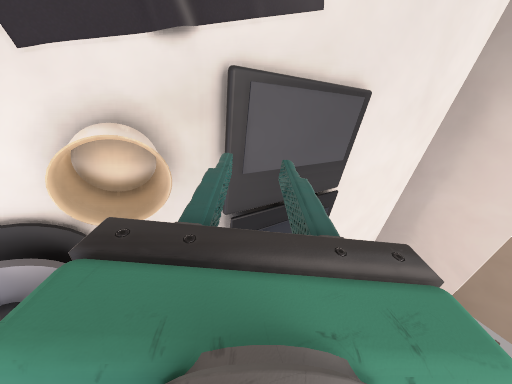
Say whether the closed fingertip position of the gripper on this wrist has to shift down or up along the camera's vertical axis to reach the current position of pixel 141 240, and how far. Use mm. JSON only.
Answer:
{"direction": "down", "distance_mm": 44}

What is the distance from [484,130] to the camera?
2.658 feet

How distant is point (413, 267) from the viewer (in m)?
0.073

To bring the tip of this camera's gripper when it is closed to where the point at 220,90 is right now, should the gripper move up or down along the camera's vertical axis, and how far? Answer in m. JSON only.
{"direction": "up", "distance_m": 0.116}

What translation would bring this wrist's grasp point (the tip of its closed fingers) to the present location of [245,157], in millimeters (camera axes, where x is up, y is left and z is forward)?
(30, 18, 108)

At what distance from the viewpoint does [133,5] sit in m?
0.189

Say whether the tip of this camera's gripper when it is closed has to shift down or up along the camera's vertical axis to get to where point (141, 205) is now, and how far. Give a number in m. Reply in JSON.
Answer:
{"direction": "down", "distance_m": 0.043}

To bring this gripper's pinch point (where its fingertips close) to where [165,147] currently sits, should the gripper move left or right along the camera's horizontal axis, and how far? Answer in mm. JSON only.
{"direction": "left", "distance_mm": 127}

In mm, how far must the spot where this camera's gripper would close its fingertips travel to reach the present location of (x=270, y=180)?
171

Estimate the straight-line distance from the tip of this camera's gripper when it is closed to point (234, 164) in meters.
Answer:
0.114

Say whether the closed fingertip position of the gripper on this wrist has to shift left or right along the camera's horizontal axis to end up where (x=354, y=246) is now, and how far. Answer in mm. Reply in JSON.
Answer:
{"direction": "right", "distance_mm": 40}

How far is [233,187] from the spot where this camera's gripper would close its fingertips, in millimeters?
136

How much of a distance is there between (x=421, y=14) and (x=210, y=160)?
1.806ft

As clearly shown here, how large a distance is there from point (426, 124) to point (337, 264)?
2.944 feet

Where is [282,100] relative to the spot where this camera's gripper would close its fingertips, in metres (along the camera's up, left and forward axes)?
(0.117, -0.041, 0.094)

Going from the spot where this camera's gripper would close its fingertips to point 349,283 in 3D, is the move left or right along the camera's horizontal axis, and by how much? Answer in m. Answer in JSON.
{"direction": "right", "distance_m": 0.030}

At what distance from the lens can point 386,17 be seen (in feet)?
1.197

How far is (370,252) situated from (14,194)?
1.110ft

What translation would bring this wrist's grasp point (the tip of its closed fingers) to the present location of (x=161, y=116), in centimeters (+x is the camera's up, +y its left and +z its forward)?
(7.1, 12.3, 4.1)

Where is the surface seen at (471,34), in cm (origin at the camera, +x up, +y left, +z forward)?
(46.1, -63.0, 56.0)
